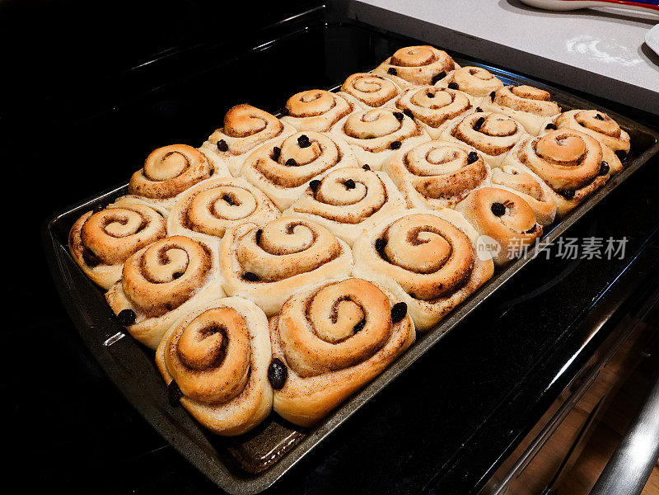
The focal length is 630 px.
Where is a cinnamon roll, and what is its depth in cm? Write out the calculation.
Location: (334, 346)
Endpoints: (275, 403), (387, 291)
Size in pixels = sqrt((387 - 275)^2 + (403 - 291)^2) = 158 px
Physical size: about 8.5 cm
Depth = focal length * physical size / size in pixels = 630 * 8.5 / 158 = 33.9 cm
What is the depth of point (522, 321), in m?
0.387
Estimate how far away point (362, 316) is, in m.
0.346
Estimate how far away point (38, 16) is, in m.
0.445
